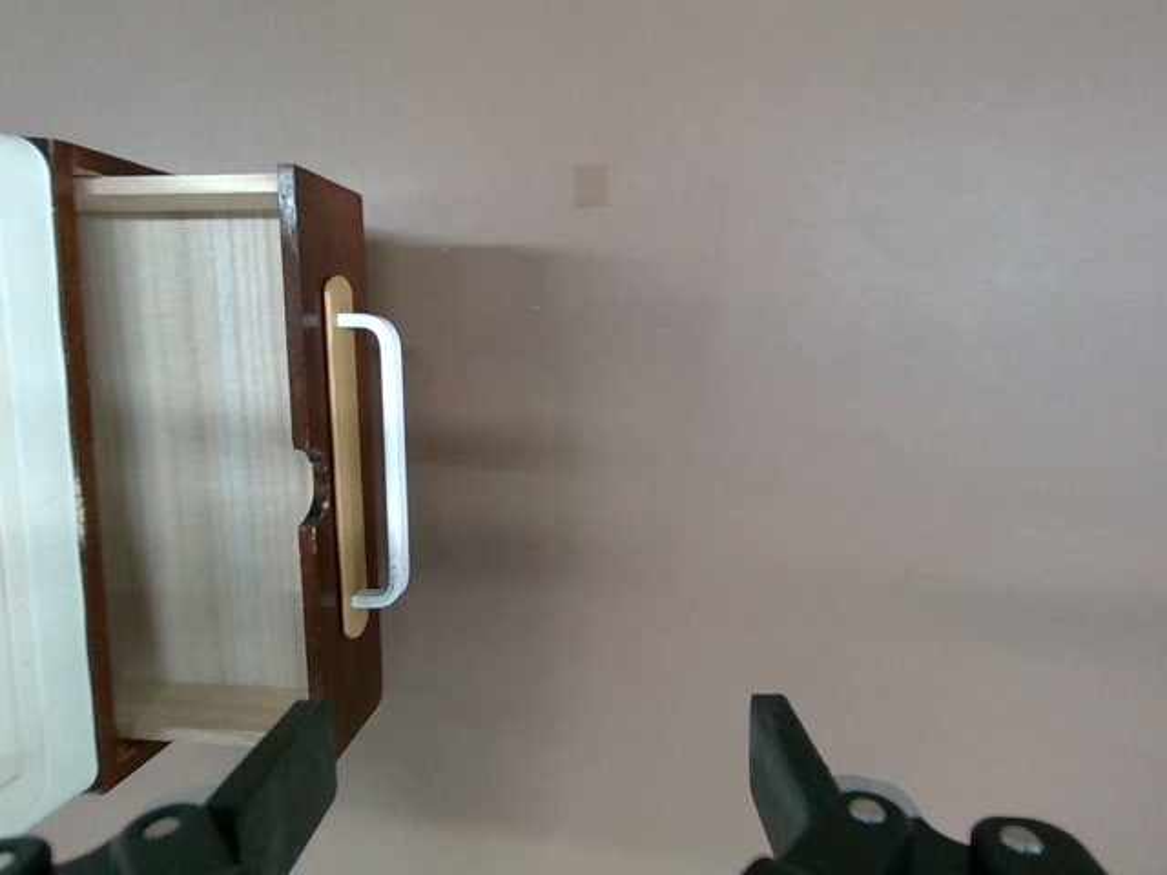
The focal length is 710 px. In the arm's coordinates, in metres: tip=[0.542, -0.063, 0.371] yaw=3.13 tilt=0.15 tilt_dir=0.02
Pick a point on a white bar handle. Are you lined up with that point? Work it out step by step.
White bar handle: at (383, 329)
Where the gripper would land: (642, 433)
Error right in the image ≈ -0.131 m
Error up in the image ≈ 0.078 m
Image right, in the arm's axes = (cos(yaw), sin(yaw)) = (cos(3.13), sin(3.13)) = (-1.000, 0.012)
Image up, in the arm's axes = (-sin(yaw), cos(yaw)) = (-0.012, -1.000)
Move = error right * image right + error up * image up = -0.131 * (-1.000, 0.012) + 0.078 * (-0.012, -1.000) = (0.130, -0.080) m
Target = tip + move = (0.542, -0.063) + (0.130, -0.080) = (0.672, -0.143) m
Distance to move = sqrt(0.130^2 + (-0.080)^2) = 0.153 m
Lined up (within 0.02 m)? 0.153 >= 0.02, so no
